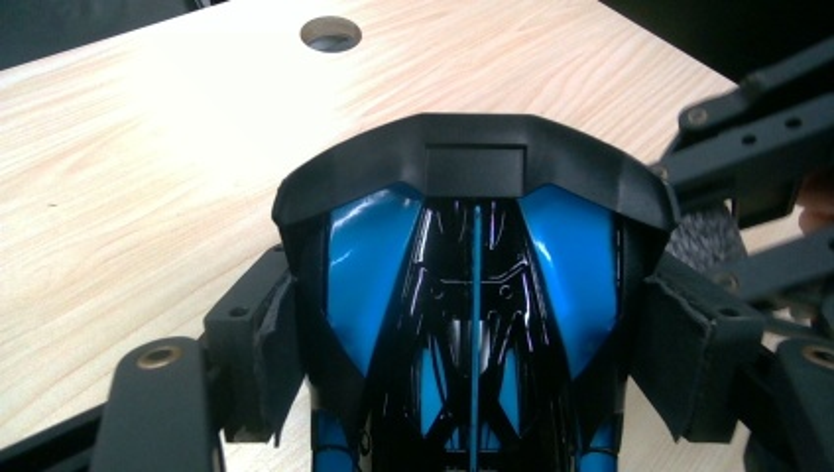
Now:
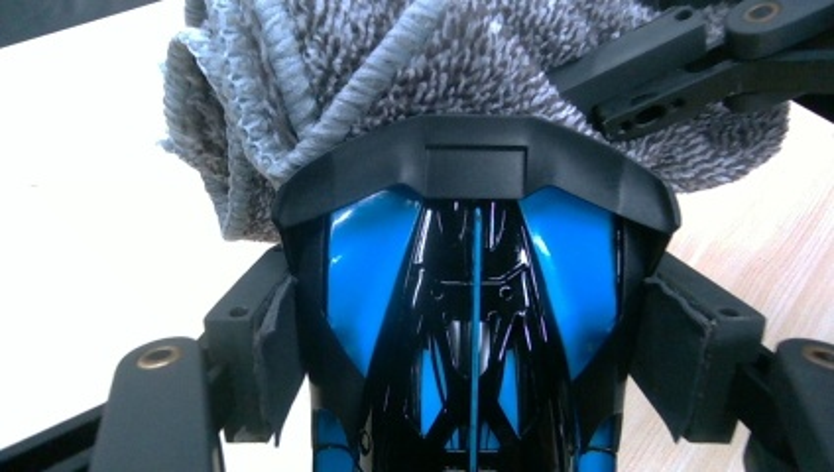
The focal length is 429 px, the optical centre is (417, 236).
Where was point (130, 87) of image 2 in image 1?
[148, 104]
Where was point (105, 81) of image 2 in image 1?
[123, 98]
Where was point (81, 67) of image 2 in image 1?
[101, 84]
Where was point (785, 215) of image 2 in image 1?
hidden
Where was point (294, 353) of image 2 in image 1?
on the gripper
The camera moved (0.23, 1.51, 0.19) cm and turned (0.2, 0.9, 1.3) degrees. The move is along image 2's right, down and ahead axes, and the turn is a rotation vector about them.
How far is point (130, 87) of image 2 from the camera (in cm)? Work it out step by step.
In image 1: (148, 104)
Lens distortion: small
Without the rotation = (148, 104) rotated by (-0.2, -0.9, -1.3) degrees = (136, 111)
Disparity in y = 111 - 87 = 24 px
Pixels from centre = 111 - 236 = -125 px
Depth = (focal length · move down - pixels from centre · move ahead) / disparity = (429 · 1.51 - (-125) · 0.19) / 24 = (647.79 - (-23.75)) / 24 = 671.54 / 24 = 28.0 cm
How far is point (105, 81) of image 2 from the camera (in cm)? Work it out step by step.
In image 1: (123, 98)
Lens distortion: small
Without the rotation = (123, 98) rotated by (-0.2, -0.9, -1.3) degrees = (110, 105)
Disparity in y = 105 - 81 = 24 px
Pixels from centre = 105 - 236 = -131 px
Depth = (focal length · move down - pixels from centre · move ahead) / disparity = (429 · 1.51 - (-131) · 0.19) / 24 = (647.79 - (-24.89)) / 24 = 672.68 / 24 = 28.0 cm
